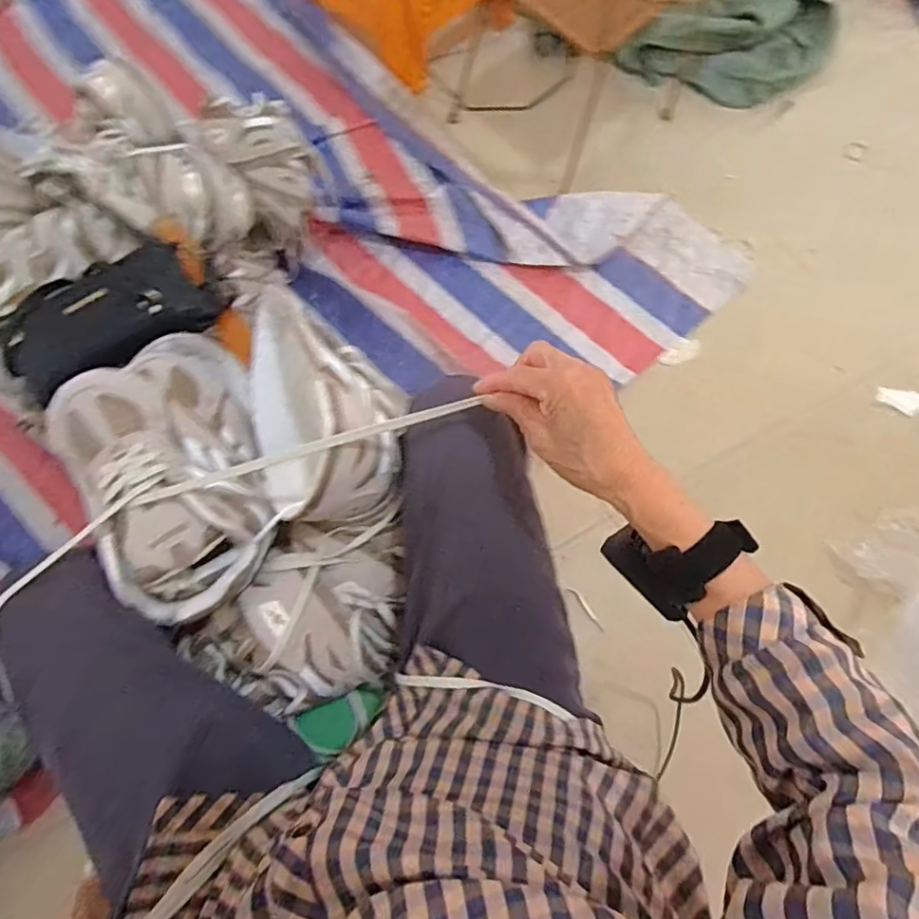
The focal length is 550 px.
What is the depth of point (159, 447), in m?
0.46
